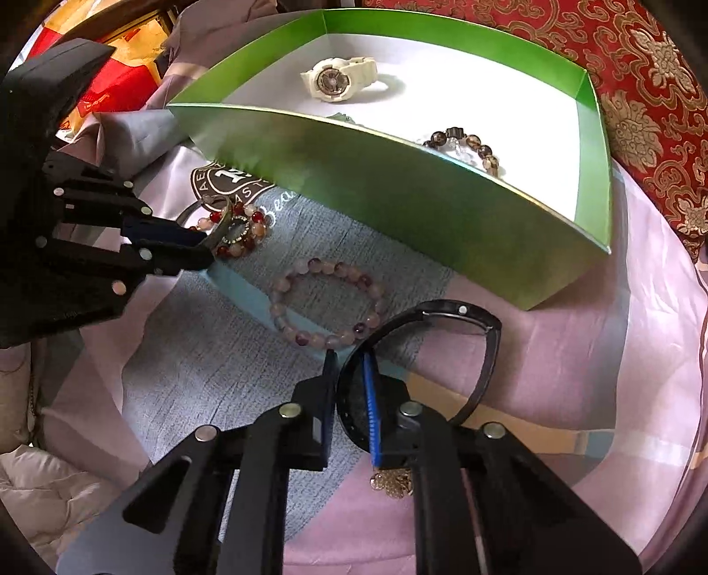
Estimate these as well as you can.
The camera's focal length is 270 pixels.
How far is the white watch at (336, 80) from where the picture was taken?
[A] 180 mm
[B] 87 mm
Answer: [A]
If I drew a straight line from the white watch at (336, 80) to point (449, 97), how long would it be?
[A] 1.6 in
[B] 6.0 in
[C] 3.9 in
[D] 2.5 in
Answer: [C]
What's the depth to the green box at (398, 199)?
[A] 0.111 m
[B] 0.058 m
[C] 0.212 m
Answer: [A]
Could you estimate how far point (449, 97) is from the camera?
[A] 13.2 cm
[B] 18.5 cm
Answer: [B]
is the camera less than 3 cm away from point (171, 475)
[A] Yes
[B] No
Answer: [B]
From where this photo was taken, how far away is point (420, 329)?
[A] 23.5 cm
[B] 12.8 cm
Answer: [B]
